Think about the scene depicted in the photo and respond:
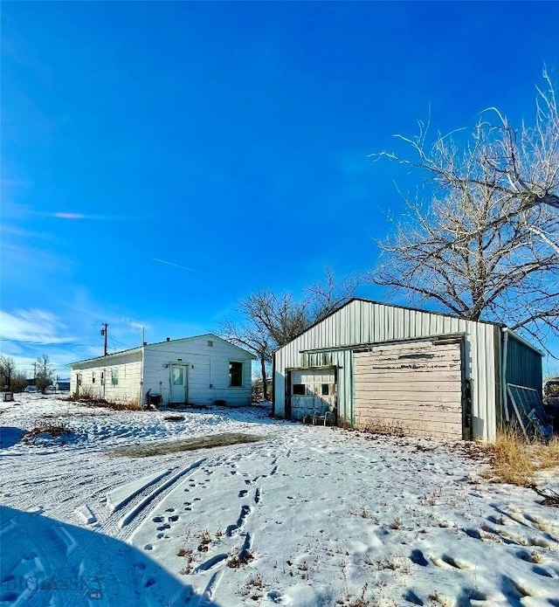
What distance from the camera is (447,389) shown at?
10.5 m

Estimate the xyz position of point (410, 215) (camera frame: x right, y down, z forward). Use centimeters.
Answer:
(383, -259, 1154)

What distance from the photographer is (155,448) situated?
8914 mm

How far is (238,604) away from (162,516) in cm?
194

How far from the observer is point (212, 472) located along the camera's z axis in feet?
20.8

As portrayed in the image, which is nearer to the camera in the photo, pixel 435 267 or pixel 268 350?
pixel 435 267

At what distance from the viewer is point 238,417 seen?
16.5 metres

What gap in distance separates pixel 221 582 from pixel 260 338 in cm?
2733

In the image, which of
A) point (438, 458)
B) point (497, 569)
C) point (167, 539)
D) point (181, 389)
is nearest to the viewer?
point (497, 569)

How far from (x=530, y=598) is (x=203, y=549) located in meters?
2.57

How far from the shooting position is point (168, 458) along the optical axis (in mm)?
7602

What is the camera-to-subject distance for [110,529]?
4012 mm

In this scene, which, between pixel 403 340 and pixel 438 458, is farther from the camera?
pixel 403 340

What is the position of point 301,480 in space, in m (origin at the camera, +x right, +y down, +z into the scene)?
(0.32, 2.57, 5.71)

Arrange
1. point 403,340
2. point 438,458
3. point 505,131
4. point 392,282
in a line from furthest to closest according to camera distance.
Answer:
point 392,282, point 403,340, point 438,458, point 505,131

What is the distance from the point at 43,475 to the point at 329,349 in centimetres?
1000

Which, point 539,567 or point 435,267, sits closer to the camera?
point 539,567

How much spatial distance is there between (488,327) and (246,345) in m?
22.3

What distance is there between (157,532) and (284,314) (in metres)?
25.9

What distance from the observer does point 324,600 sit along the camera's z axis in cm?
275

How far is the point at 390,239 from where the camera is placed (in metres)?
11.9

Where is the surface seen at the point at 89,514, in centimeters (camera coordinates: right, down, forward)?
(-215, 239, 445)

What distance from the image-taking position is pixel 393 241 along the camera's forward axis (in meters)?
12.0
